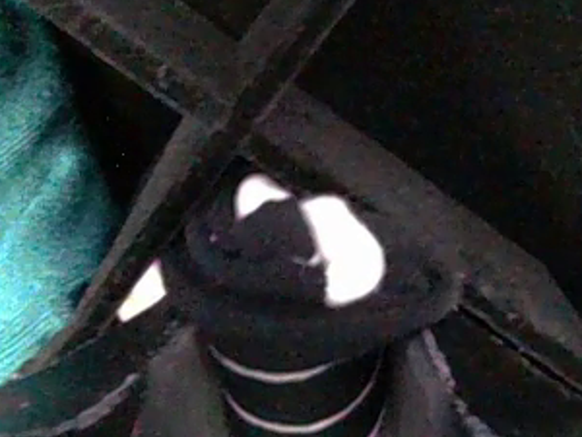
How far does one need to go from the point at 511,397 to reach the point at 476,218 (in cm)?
8.6

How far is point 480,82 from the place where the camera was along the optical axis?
15.1 cm

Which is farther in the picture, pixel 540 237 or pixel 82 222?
pixel 540 237

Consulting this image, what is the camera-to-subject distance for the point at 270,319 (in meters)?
0.102

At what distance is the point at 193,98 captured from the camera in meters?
0.102

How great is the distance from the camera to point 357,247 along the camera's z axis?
0.352ft

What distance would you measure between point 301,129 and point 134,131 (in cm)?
4.7

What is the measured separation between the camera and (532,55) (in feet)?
0.489

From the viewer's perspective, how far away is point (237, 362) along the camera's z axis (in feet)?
0.365

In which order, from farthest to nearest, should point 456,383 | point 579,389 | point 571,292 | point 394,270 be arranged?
point 571,292 → point 579,389 → point 394,270 → point 456,383

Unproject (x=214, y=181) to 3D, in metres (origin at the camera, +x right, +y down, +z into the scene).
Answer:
(-0.011, -0.005, 0.108)

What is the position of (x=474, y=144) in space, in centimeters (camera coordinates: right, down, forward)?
(3.9, -1.5, 15.7)

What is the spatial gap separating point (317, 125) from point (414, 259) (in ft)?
0.112

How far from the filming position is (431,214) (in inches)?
5.35

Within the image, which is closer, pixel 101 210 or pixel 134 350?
pixel 134 350

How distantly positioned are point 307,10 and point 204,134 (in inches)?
0.87

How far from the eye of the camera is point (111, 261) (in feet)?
0.385

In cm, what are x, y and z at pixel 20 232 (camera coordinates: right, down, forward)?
(-4.2, 0.2, 12.2)

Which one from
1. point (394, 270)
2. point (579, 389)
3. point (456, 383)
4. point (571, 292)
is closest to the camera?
point (456, 383)

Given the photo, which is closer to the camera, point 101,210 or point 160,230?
point 160,230

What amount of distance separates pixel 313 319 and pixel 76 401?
0.111 ft

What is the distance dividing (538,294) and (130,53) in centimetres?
8.8

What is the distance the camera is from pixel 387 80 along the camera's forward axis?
0.151 m
